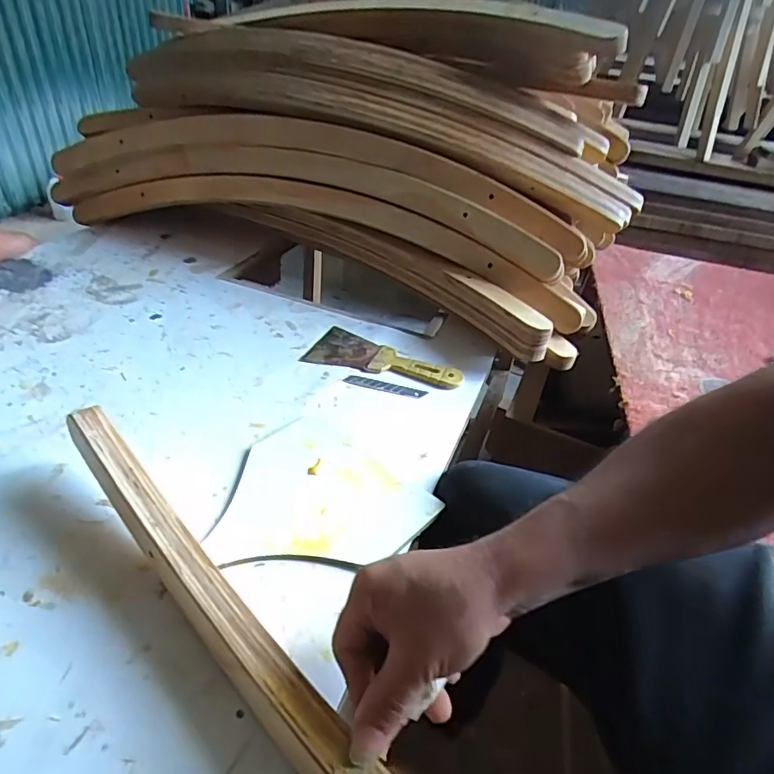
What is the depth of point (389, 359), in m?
0.674
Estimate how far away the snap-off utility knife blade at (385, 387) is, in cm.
63.6
